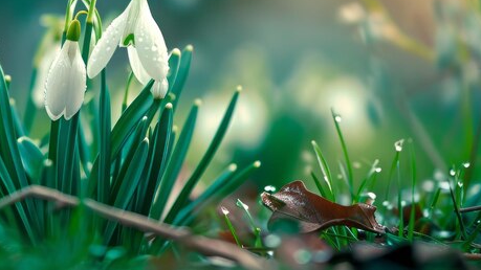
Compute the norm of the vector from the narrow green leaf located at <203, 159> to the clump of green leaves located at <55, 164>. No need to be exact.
6 centimeters
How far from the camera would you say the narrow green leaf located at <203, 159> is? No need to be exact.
44 centimeters
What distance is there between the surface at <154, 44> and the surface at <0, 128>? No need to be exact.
8 centimeters
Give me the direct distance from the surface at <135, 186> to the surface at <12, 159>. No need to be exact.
5 centimeters
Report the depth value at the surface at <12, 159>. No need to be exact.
42 centimeters
